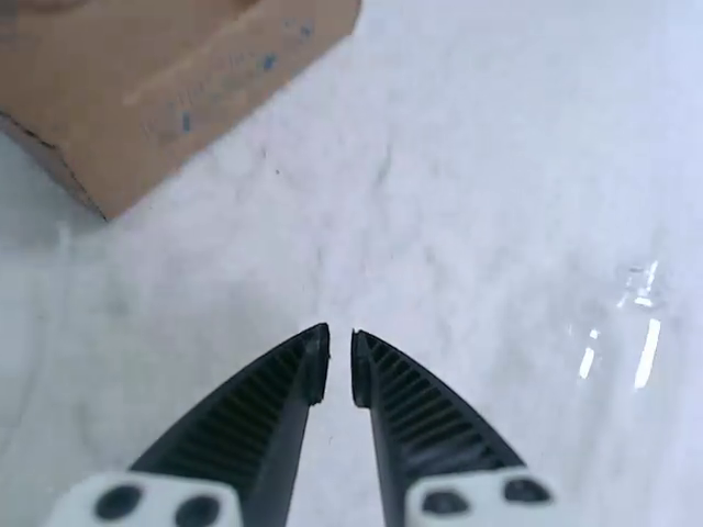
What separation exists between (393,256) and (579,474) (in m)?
0.12

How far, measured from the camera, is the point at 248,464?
0.278 feet

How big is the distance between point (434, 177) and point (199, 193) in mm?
112

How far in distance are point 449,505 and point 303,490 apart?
13.3 centimetres

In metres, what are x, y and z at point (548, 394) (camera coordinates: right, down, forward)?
(0.082, 0.057, 0.216)

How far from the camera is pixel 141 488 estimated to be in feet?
0.24

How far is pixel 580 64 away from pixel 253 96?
191mm

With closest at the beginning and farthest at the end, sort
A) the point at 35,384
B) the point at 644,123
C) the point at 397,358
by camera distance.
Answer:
the point at 397,358, the point at 35,384, the point at 644,123

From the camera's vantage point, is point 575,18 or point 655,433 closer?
point 655,433

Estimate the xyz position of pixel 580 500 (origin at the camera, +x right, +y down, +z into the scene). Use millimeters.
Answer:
(90, 96, 203)

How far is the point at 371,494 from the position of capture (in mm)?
193

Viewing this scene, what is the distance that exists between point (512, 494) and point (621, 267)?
201 mm

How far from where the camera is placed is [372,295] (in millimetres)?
218

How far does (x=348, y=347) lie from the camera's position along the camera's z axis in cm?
21.2

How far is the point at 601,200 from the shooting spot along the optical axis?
0.26 meters

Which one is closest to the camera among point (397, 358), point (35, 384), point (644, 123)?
point (397, 358)

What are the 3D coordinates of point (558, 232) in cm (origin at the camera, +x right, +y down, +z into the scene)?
(9.8, -1.6, 24.6)

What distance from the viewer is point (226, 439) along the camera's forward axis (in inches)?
3.56

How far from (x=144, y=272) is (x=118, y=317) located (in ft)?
0.07

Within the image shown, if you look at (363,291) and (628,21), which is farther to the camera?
(628,21)

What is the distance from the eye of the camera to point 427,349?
21.4 centimetres

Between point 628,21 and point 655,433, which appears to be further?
point 628,21

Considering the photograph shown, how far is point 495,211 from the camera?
244mm
